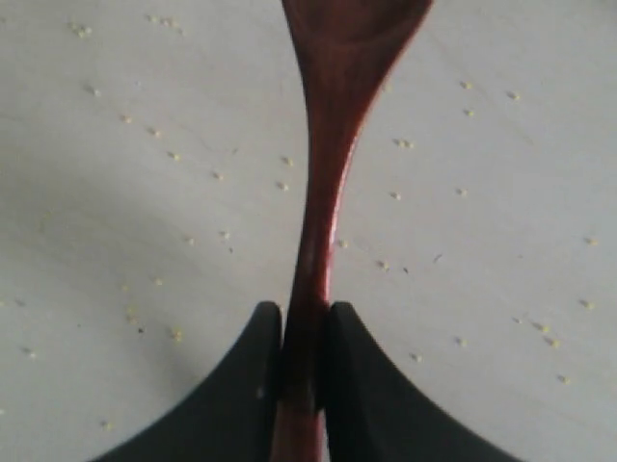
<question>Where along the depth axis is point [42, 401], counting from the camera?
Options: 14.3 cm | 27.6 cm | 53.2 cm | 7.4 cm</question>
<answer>14.3 cm</answer>
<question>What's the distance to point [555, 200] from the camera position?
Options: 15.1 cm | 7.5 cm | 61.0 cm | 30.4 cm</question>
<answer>15.1 cm</answer>
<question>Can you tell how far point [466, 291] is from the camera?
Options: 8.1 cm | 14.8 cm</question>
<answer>14.8 cm</answer>
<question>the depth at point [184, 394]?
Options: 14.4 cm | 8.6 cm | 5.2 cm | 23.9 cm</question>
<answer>14.4 cm</answer>
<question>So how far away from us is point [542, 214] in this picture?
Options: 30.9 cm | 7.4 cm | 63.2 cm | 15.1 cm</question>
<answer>15.1 cm</answer>
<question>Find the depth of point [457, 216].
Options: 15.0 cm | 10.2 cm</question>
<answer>15.0 cm</answer>
